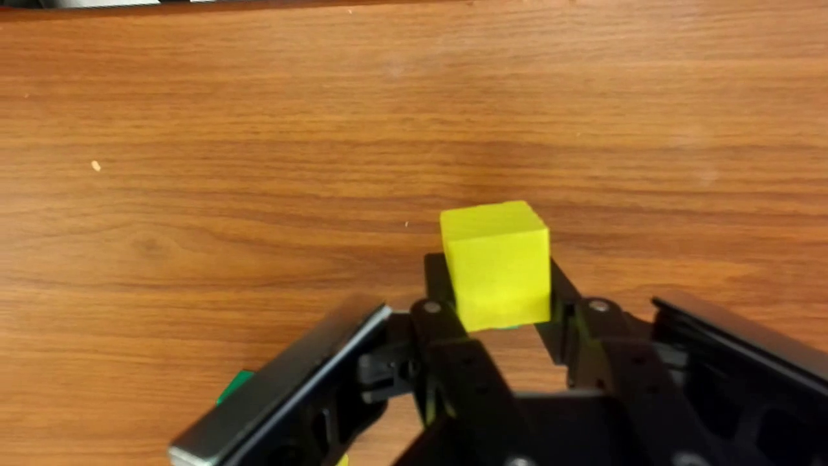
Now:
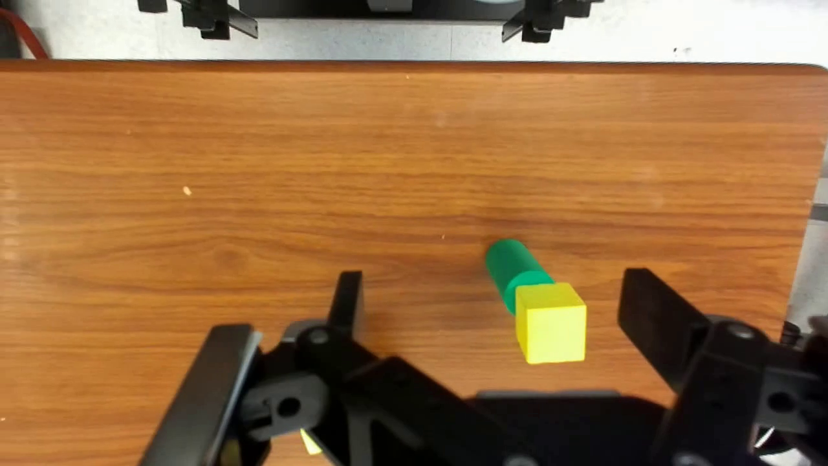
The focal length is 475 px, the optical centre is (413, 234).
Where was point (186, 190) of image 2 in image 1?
[95, 165]
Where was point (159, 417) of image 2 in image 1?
[87, 433]
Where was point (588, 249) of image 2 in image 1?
[606, 243]
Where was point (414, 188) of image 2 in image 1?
[367, 160]
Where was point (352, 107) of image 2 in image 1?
[282, 54]
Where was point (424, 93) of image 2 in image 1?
[372, 32]
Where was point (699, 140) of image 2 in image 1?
[771, 85]
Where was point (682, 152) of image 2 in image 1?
[743, 103]
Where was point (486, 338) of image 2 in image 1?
hidden
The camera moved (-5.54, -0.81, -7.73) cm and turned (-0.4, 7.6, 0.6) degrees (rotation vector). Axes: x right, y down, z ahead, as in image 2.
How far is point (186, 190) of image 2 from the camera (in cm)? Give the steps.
In image 1: (95, 165)
Lens distortion: small
With the camera's turn undone = (95, 165) rotated by (0.4, -7.6, -0.6) degrees = (-7, 158)
Disparity in x = -7 - 186 = -193 px
Pixels from centre = -7 - 413 = -420 px
Depth = (focal length × move right - pixels from centre × move ahead) / disparity = (475 × (-5.54) - (-420) × (-7.73)) / (-193) = (-2631.5 - 3246.6) / (-193) = -5878.1 / (-193) = 30.5 cm
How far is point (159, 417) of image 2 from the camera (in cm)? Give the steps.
In image 1: (87, 433)
Lens distortion: small
With the camera's turn undone = (87, 433) rotated by (0.4, -7.6, -0.6) degrees = (-12, 455)
Disparity in x = -12 - 159 = -171 px
Pixels from centre = -12 - 413 = -425 px
Depth = (focal length × move right - pixels from centre × move ahead) / disparity = (475 × (-5.54) - (-425) × (-7.73)) / (-171) = (-2631.5 - 3285.25) / (-171) = -5916.75 / (-171) = 34.6 cm
